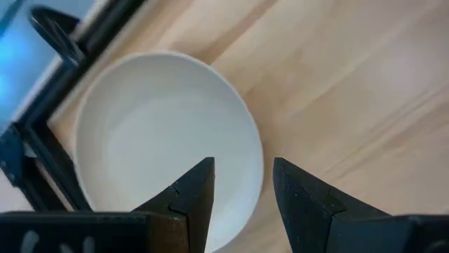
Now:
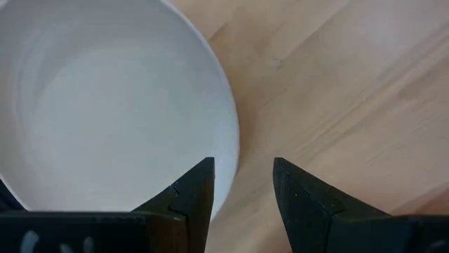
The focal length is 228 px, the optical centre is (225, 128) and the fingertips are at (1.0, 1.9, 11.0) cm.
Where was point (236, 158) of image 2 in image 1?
[260, 185]
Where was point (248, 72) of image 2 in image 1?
[272, 119]
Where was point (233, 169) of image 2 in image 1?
[257, 194]
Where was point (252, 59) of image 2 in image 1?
[275, 110]
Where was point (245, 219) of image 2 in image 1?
[264, 238]
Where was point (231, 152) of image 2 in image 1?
[256, 180]
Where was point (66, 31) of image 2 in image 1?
[140, 88]
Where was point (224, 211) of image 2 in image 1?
[246, 230]
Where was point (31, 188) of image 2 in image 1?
[104, 207]
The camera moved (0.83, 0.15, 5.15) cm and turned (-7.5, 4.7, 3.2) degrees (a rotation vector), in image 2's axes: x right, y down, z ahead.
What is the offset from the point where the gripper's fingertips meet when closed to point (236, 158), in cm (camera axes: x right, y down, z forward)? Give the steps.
In image 1: (260, 185)
Lens distortion: small
Without the rotation = (260, 185) rotated by (7.5, -4.7, -3.2) degrees = (243, 152)
Disparity in x = 243 − 236 = 7 px, too small to triangulate
Depth ≈ 16.5 cm
Right of the camera = (x − centre x) × depth ÷ focal length = (236 − 225) × 16.5 ÷ 228 = 0.8 cm
Down from the camera = (y − centre y) × depth ÷ focal length = (158 − 128) × 16.5 ÷ 228 = 2.2 cm
Offset = (right, down, depth) − fingertips = (0.8, 2.2, 16.5) − (1.0, 1.9, 11.0) = (-0.2, 0.3, 5.5) cm
Between the fingers? no
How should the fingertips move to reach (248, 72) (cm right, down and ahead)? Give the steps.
In image 1: (272, 119)
Lens distortion: small
Without the rotation = (272, 119) rotated by (7.5, -4.7, -3.2) degrees = (252, 87)
Disparity in y = 87 − 72 = 15 px
Pixels from centre = 87 − 128 = -41 px
Depth = (focal length × move down − pixels from centre × move ahead) ÷ disparity = (228 × 0.15 − (-41) × 5.15) ÷ 15 = (34.2 − (-211.15)) ÷ 15 = 245.35 ÷ 15 = 16.4 cm
Right of the camera = (x − centre x) × depth ÷ focal length = (248 − 225) × 16.4 ÷ 228 = 1.7 cm
Down from the camera = (y − centre y) × depth ÷ focal length = (72 − 128) × 16.4 ÷ 228 = -4.0 cm
Offset = (right, down, depth) − fingertips = (1.7, -4.0, 16.4) − (1.0, 1.9, 11.0) = (0.7, -5.9, 5.4) cm
Between the fingers? no
